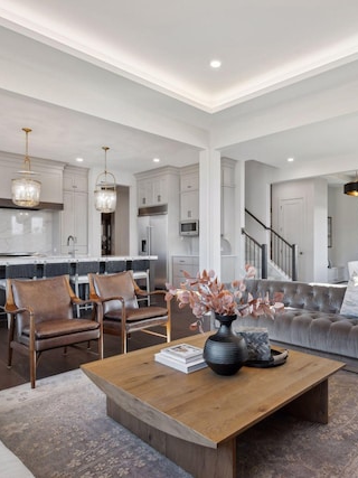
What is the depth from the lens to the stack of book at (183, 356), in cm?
213.9
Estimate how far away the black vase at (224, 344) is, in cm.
195.2
